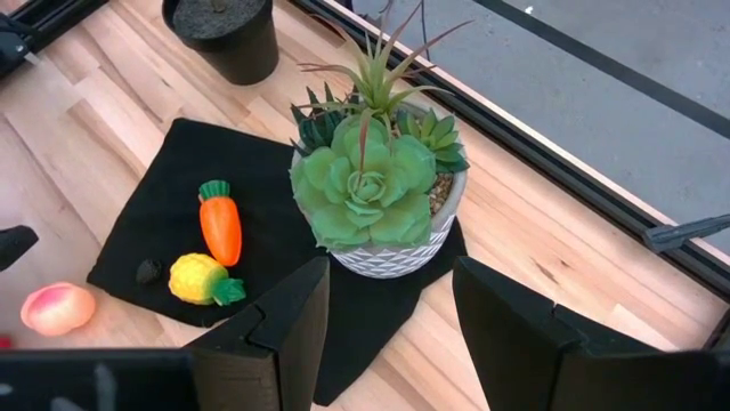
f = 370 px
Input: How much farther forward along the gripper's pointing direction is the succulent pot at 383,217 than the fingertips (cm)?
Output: Approximately 13.2 cm.
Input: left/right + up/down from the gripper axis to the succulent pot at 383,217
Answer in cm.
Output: 0.3 cm right, 3.6 cm down.
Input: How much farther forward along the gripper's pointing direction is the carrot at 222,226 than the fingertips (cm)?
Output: Approximately 25.3 cm.
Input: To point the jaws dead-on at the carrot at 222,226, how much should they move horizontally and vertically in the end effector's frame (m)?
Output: 0.154 m left, 0.094 m down.
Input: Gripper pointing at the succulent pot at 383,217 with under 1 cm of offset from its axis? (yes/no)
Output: No.
